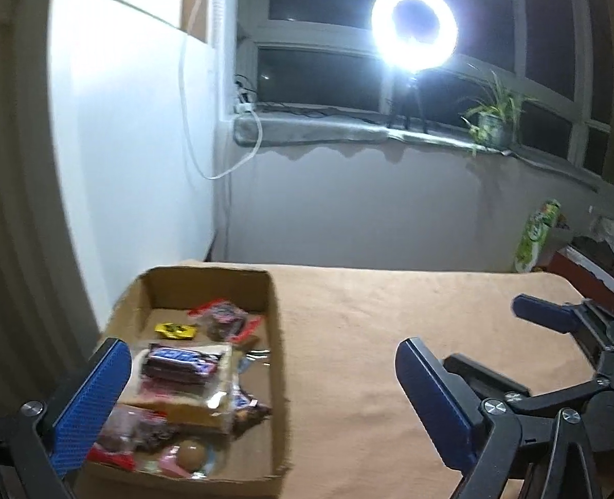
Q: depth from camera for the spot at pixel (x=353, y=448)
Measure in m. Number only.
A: 0.244
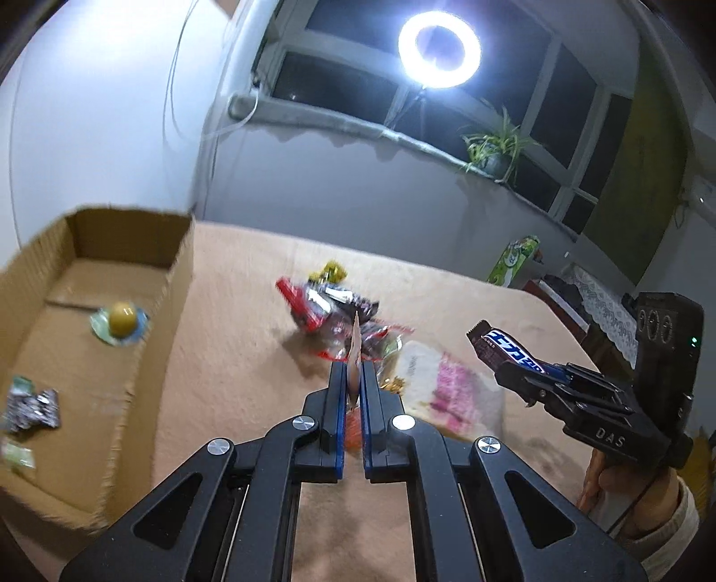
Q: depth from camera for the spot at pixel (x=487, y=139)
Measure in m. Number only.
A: 0.671
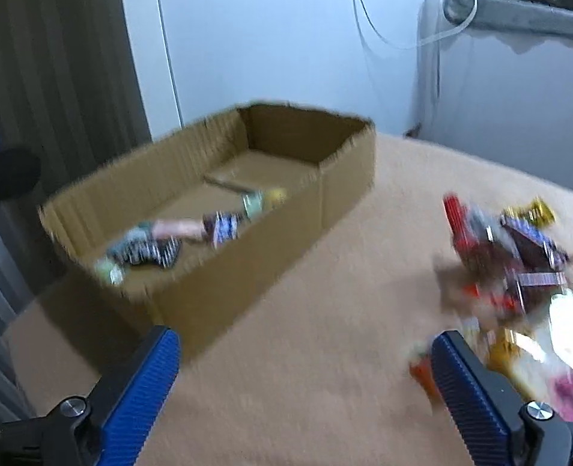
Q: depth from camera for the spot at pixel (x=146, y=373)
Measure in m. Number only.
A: 0.089
